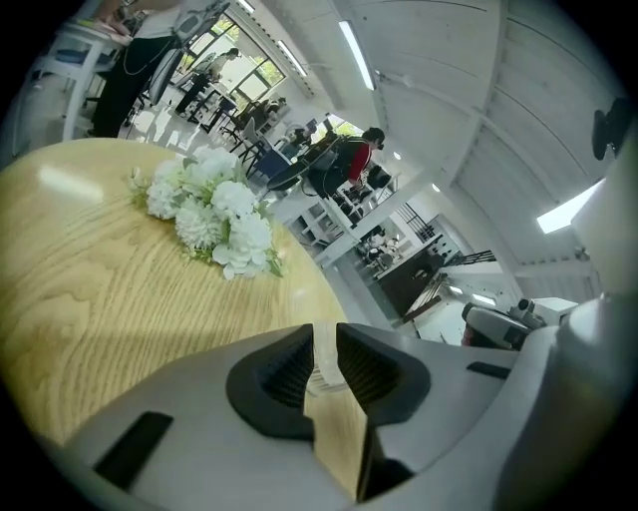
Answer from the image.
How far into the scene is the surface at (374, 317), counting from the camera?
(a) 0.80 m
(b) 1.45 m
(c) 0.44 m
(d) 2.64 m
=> (d) 2.64 m
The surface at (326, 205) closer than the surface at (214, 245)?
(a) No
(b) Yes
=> (a) No
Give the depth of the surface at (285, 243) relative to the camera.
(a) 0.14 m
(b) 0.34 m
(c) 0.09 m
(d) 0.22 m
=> (b) 0.34 m
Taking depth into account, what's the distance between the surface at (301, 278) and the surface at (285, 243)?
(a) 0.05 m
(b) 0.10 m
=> (b) 0.10 m
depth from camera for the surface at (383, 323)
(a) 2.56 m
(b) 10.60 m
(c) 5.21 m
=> (a) 2.56 m
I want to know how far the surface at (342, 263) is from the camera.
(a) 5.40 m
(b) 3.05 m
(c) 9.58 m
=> (b) 3.05 m
